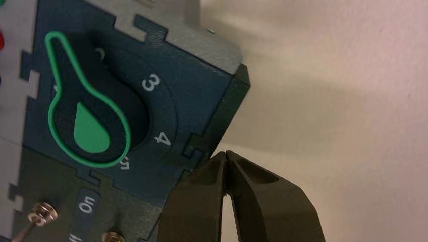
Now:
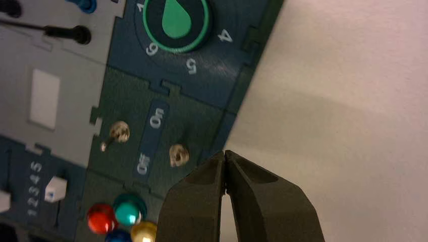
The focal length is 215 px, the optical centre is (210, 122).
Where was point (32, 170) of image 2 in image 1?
out of view
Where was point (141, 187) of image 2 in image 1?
out of view
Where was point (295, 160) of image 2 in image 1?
hidden
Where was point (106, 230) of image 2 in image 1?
out of view
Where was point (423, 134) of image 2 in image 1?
out of view
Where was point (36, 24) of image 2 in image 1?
out of view
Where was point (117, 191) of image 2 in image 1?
out of view
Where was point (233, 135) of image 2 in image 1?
hidden
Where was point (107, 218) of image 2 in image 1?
out of view
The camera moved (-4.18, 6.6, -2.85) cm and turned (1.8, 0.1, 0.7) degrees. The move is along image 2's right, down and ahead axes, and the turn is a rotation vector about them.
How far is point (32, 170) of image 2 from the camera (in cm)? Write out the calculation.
In image 1: out of view, so can't triangulate
Depth by eye ~ 20.6 cm
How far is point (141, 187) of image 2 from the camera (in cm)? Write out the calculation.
In image 1: out of view, so can't triangulate
Depth by eye ~ 19.6 cm
